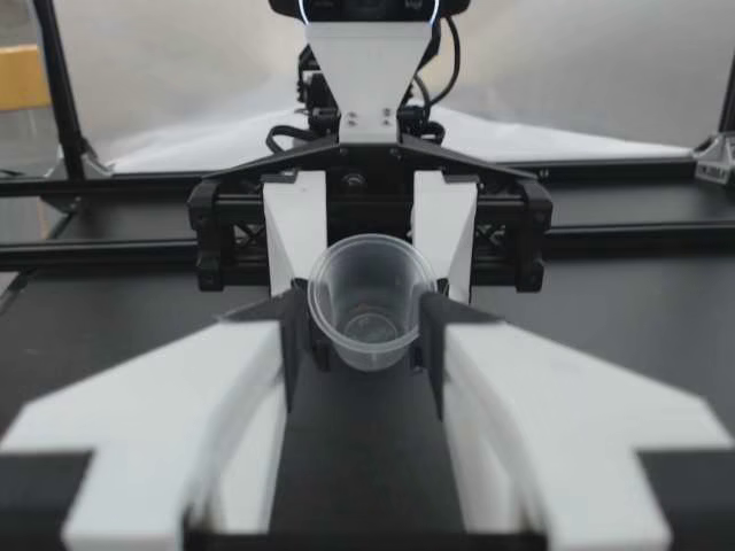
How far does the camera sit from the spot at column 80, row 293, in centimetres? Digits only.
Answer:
62.5
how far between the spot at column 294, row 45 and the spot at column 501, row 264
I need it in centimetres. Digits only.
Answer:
63.5
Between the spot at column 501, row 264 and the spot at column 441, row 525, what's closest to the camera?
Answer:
spot at column 501, row 264
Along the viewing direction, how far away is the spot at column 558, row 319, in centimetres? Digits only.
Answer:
56.2
